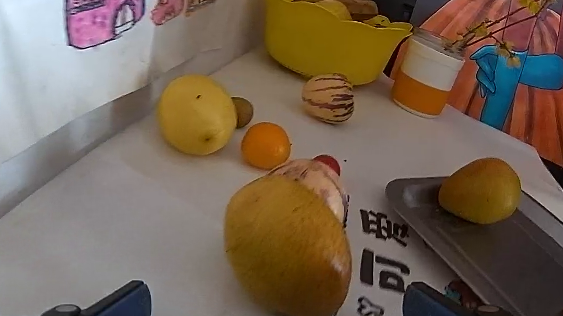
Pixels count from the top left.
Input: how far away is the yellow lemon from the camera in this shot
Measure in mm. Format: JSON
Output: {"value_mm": 251}
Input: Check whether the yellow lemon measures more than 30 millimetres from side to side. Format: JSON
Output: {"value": true}
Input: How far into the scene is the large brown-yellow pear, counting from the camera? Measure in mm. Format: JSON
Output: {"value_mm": 158}
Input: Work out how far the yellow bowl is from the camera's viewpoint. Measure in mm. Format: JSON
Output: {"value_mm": 431}
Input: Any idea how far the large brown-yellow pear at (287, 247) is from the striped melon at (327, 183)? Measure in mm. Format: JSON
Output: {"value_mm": 64}
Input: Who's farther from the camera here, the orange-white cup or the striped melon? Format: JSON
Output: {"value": "orange-white cup"}
